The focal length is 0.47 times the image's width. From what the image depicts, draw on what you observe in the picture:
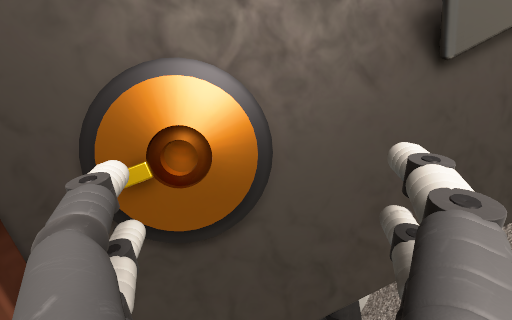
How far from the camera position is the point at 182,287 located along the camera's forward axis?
426mm

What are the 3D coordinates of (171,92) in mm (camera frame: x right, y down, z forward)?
(-118, -94, 347)

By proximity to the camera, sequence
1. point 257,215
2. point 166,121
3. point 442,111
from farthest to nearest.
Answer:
1. point 442,111
2. point 257,215
3. point 166,121

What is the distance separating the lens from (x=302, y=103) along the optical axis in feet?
1.397

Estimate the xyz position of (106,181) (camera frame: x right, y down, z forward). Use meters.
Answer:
(-0.062, 0.009, 0.103)

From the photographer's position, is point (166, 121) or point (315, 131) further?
point (315, 131)

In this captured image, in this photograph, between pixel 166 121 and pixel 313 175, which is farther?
pixel 313 175

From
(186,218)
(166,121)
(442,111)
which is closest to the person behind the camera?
(166,121)

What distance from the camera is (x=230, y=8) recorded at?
0.386m

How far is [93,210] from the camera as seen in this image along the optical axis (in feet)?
0.273

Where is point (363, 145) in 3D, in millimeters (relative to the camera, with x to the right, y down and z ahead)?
(198, -27, 457)

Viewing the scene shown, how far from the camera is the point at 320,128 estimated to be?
43.7 centimetres

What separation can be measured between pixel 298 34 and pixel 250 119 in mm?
164

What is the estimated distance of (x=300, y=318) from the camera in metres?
0.476

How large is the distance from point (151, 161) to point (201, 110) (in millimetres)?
102

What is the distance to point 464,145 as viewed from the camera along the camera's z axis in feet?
1.636

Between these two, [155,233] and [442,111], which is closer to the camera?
[155,233]

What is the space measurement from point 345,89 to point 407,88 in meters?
0.125

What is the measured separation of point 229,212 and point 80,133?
0.244 m

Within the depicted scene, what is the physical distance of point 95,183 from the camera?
0.327 ft

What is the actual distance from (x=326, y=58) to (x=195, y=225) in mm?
349

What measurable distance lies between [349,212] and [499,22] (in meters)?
0.430

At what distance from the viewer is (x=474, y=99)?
490mm
